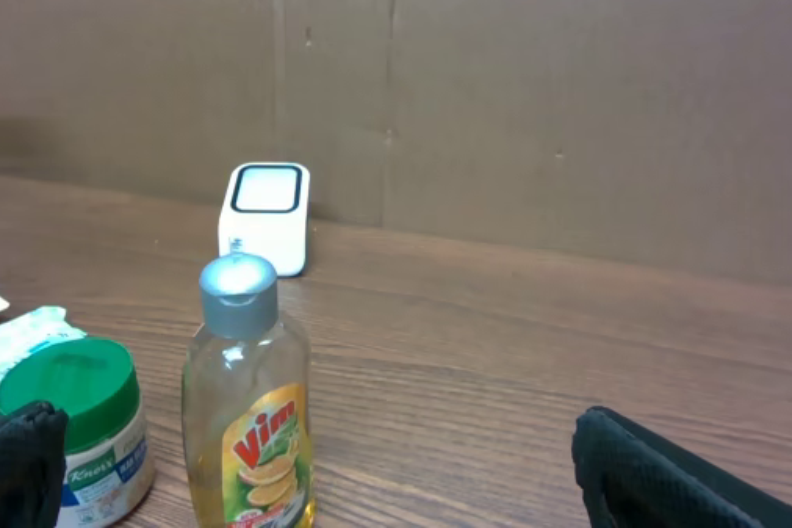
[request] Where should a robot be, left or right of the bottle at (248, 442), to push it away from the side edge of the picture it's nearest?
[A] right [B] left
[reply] [B]
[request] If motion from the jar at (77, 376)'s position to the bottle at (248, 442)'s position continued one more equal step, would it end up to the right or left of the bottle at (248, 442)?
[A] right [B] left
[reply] [A]
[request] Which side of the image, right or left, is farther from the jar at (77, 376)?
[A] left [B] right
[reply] [B]
